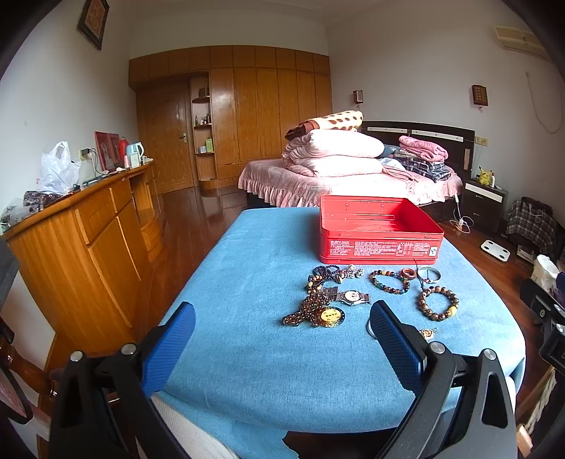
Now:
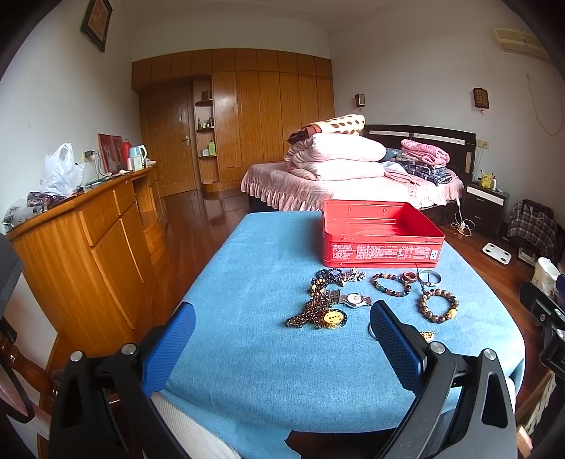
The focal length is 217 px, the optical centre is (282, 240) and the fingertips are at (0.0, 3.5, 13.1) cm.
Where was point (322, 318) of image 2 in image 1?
[319, 316]
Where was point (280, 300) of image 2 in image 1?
[276, 298]
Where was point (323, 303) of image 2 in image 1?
[320, 301]
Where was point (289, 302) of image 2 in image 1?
[285, 299]
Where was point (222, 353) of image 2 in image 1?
[216, 352]
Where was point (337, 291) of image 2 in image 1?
[334, 288]
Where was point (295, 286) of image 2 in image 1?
[291, 283]
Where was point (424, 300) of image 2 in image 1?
[423, 297]
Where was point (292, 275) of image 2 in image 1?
[289, 272]
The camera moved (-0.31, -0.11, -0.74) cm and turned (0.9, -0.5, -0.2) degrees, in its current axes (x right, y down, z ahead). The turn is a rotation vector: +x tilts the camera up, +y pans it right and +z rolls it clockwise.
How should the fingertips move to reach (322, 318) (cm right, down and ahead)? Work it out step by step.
Match in image 1: (319, 316)
Lens distortion: small
With the camera's turn undone = (319, 316) rotated by (-0.9, 0.5, 0.2) degrees = (321, 320)
Shift in y = 320 - 318 = 2 px, too small to triangulate
Depth by eye: about 27.5 cm
Right of the camera: about 5.3 cm
Down from the camera: about 10.4 cm
From the fingertips = (right, down, depth) - fingertips = (5.3, 10.4, 27.5) - (0.0, 3.5, 13.1) = (5.3, 6.9, 14.4) cm
Between the fingers? no
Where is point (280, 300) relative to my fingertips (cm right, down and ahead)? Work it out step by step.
Match in image 1: (276, 298)
Lens distortion: small
With the camera's turn undone = (276, 298) rotated by (-0.9, 0.5, 0.2) degrees = (278, 302)
Shift in x = 278 - 280 = -2 px, too small to triangulate
Depth by eye: about 32.3 cm
Right of the camera: about -0.3 cm
Down from the camera: about 9.2 cm
From the fingertips = (right, down, depth) - fingertips = (-0.3, 9.2, 32.3) - (0.0, 3.5, 13.1) = (-0.3, 5.7, 19.2) cm
Between the fingers? no
